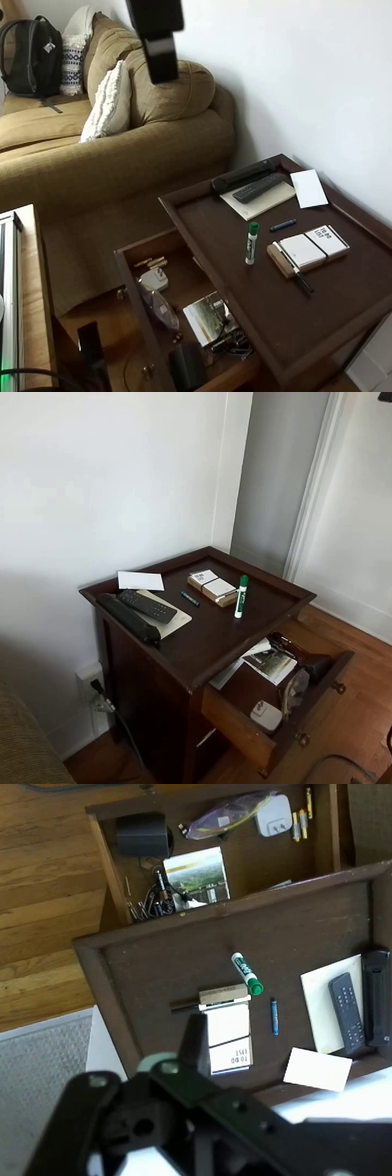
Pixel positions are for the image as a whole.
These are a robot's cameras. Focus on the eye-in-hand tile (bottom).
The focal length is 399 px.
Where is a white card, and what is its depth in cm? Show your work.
Position in the image: (318, 1070)
Endpoints: (314, 1088), (321, 1053)
Span in the image = √((321 − 314)² + (1088 − 1053)²) = 36 px
True span ≈ 7.2 cm
Depth = focal length × true span / span in the image = 399 × 7.2 / 36 = 79.8 cm
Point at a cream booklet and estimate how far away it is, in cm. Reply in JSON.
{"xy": [318, 1002], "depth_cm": 72.9}
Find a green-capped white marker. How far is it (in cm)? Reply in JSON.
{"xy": [246, 974], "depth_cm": 58.7}
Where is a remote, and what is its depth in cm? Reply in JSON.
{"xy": [346, 1010], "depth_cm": 71.8}
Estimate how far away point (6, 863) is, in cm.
111.9
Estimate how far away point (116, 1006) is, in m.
0.625
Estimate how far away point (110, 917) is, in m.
0.673
